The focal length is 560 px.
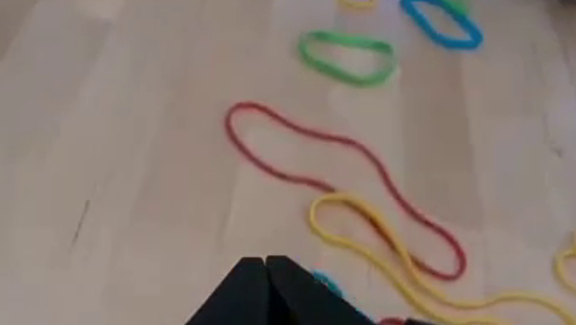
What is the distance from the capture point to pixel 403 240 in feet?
1.014

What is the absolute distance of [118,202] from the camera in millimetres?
259

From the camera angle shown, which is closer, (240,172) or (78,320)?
(78,320)

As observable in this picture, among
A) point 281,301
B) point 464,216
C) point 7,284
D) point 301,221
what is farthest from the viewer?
point 464,216

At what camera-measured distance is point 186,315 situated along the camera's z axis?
23.7cm

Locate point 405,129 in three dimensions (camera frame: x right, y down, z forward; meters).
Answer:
(0.070, -0.020, 0.367)

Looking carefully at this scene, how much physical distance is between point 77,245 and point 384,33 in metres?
0.281

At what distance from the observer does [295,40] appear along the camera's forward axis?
386 mm

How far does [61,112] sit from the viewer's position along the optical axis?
28.0 cm

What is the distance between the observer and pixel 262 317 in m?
0.079

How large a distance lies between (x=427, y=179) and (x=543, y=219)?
0.246 ft

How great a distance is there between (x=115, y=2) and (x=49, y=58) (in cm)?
6.9

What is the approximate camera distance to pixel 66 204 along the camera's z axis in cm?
24.8

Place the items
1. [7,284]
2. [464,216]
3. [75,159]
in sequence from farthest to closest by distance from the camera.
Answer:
[464,216], [75,159], [7,284]

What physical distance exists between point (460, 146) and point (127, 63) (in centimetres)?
21.3

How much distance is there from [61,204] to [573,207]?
0.306 meters

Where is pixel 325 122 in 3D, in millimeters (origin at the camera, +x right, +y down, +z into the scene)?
(20, -24, 345)

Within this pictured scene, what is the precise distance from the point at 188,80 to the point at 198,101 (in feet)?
0.054

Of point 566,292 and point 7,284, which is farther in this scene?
point 566,292

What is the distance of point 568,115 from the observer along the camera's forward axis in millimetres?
440

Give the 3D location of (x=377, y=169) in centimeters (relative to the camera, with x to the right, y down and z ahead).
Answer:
(4.9, 0.4, 33.6)

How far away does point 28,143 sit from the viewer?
0.260 metres

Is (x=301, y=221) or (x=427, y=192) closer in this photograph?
(x=301, y=221)
